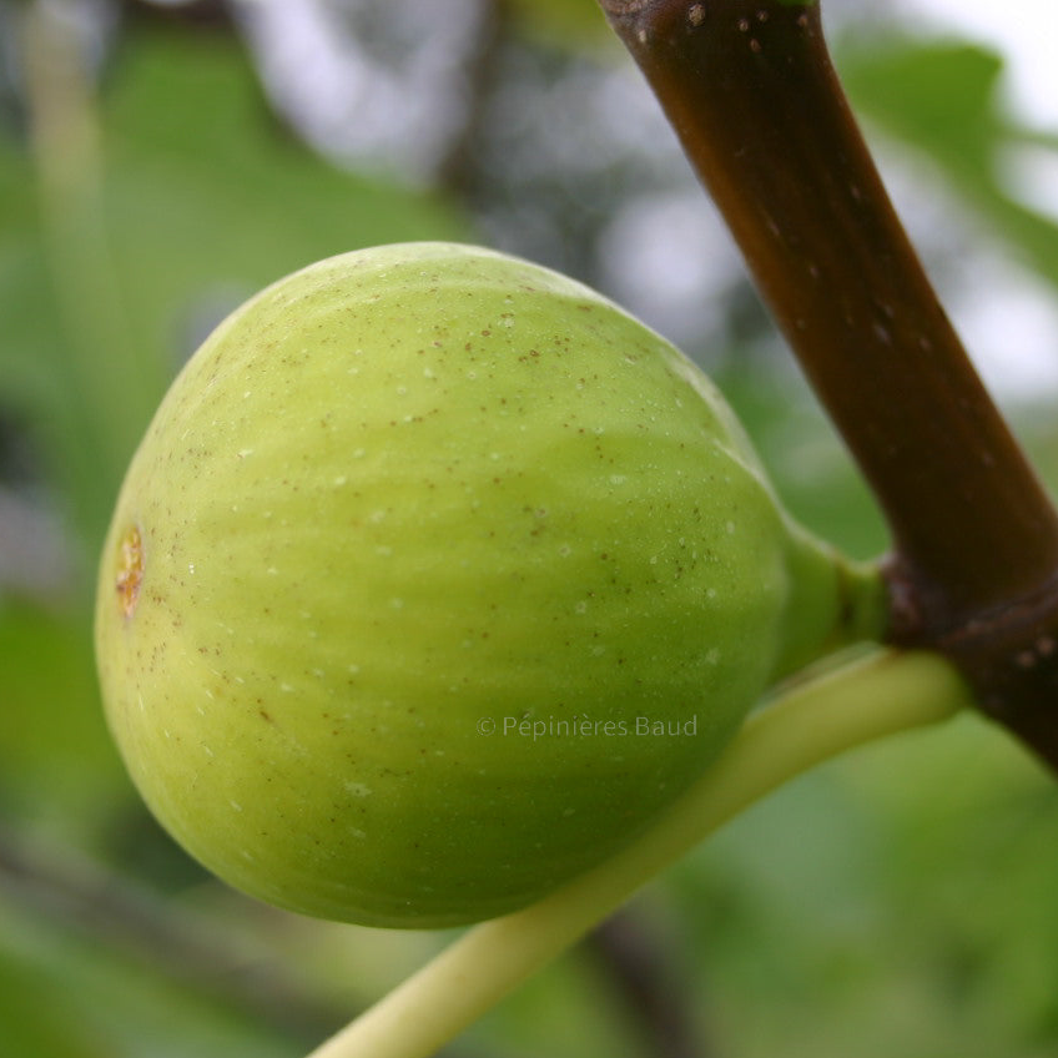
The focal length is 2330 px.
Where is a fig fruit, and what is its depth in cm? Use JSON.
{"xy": [442, 588], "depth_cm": 14.9}
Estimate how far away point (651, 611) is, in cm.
15.2
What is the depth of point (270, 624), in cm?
15.1
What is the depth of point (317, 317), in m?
0.154
